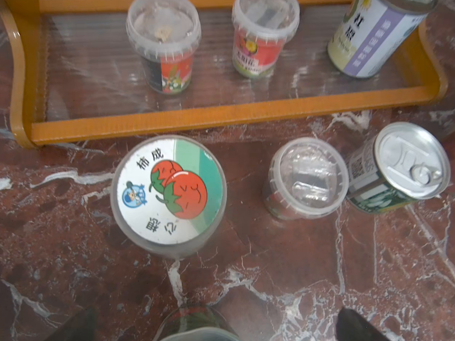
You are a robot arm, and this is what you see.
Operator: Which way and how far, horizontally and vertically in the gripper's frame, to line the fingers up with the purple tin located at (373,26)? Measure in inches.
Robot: Go 6.7 inches right and 4.3 inches up.
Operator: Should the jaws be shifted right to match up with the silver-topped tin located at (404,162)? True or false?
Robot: True
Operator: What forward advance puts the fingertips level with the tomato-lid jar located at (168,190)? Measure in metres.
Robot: Something like 0.094 metres.
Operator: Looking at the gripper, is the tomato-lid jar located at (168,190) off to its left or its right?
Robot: Left for the tomato-lid jar located at (168,190).
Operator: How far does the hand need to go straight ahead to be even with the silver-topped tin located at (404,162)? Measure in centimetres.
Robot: Roughly 15.8 centimetres.
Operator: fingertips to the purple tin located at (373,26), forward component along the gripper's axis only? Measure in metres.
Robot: 0.243 metres in the pointing direction.
